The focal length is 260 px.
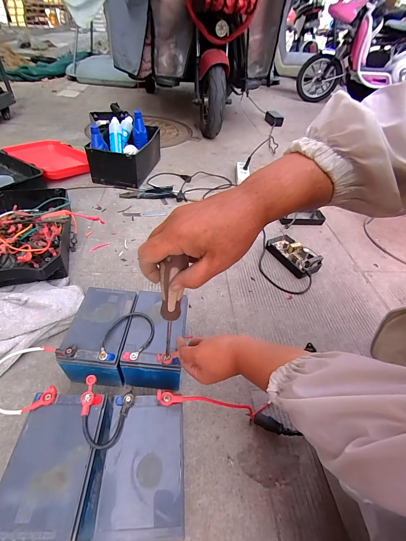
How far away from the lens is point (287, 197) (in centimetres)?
23.8

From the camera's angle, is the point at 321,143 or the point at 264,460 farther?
the point at 264,460

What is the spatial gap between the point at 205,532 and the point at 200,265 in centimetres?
37.5

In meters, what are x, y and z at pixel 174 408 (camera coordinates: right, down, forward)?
(-0.041, 0.197, 0.363)

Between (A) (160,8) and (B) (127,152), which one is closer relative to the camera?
(B) (127,152)

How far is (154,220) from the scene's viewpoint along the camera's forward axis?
2.752ft

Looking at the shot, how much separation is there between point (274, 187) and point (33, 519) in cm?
42.8

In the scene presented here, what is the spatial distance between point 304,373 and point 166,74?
1496mm

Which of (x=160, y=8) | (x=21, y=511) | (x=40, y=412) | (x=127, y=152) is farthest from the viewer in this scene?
(x=160, y=8)

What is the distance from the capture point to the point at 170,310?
316 millimetres

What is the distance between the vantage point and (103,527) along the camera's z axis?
270 millimetres

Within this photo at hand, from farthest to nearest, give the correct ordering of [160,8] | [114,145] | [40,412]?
[160,8], [114,145], [40,412]

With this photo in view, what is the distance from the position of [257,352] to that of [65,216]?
0.598 meters

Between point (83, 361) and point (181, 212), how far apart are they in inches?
12.20

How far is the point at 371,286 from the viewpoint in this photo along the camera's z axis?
0.714 metres

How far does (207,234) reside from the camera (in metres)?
0.238

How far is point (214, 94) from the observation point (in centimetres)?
116.9

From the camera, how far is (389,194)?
24.2cm

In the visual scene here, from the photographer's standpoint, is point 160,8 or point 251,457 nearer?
point 251,457

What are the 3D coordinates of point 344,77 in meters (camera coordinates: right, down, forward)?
(1.108, -1.524, 2.082)

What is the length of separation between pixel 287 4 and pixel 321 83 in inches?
43.11

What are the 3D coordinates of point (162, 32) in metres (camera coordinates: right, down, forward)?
(-0.196, -1.135, 1.221)

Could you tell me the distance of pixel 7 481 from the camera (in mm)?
287
